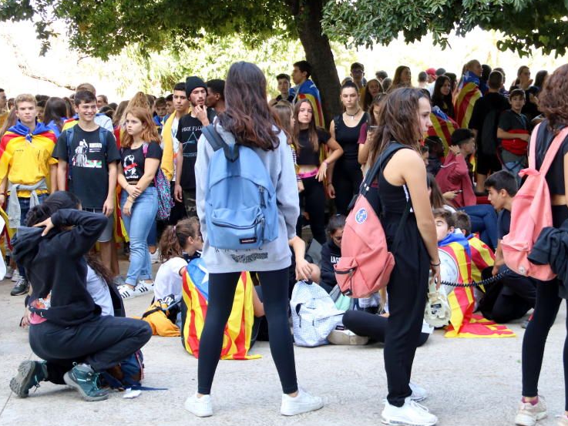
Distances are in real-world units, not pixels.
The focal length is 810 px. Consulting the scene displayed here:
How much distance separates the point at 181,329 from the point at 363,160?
1824 millimetres

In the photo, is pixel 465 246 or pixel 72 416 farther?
pixel 465 246

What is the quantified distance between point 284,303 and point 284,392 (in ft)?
1.63

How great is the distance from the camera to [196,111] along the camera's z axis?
766cm

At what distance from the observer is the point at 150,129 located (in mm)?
7968

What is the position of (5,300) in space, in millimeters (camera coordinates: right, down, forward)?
(-2633, 830, 7778)

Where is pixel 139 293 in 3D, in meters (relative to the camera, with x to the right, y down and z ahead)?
(-1.38, 0.77, 7.83)

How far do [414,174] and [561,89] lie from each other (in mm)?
807

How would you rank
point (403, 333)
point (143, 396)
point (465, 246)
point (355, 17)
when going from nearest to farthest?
point (403, 333) → point (143, 396) → point (465, 246) → point (355, 17)

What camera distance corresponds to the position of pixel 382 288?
13.8ft

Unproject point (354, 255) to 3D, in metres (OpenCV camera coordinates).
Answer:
(0.35, 0.21, 4.09)

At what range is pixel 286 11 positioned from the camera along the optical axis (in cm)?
1132

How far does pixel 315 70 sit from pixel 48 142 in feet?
13.2

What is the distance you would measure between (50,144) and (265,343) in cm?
332

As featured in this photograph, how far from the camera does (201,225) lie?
4.38m

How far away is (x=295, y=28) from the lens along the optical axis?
10.8 metres

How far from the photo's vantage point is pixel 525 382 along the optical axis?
4118mm

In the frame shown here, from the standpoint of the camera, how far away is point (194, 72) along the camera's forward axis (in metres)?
28.2

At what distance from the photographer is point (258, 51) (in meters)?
24.9

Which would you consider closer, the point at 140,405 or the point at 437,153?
the point at 140,405

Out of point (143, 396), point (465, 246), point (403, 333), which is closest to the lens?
point (403, 333)

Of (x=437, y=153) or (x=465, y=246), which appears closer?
(x=465, y=246)

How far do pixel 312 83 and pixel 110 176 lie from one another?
3057mm
